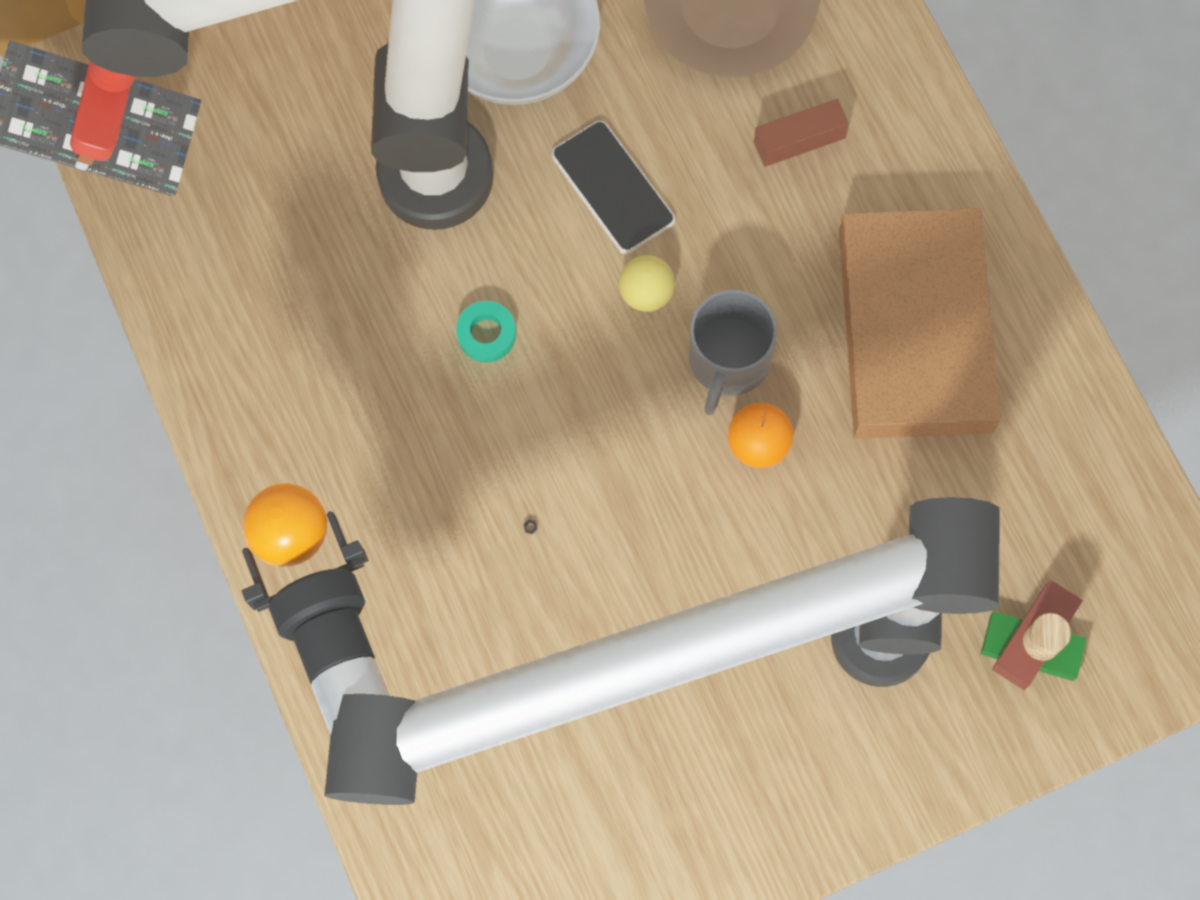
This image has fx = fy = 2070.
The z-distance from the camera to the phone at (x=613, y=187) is 2.15 m.
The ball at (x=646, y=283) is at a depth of 2.07 m.
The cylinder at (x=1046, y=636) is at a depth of 1.92 m.
